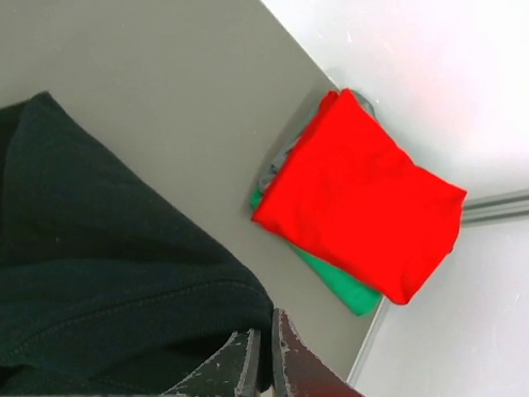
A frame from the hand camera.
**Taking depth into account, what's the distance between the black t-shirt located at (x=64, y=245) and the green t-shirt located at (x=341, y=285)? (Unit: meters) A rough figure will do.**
About 0.35 m, straight-line.

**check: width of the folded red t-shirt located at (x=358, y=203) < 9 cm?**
nope

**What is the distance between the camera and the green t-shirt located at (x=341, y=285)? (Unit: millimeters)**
Roughly 540 mm.

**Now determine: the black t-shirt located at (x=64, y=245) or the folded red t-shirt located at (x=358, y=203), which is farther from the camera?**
The folded red t-shirt is the more distant one.

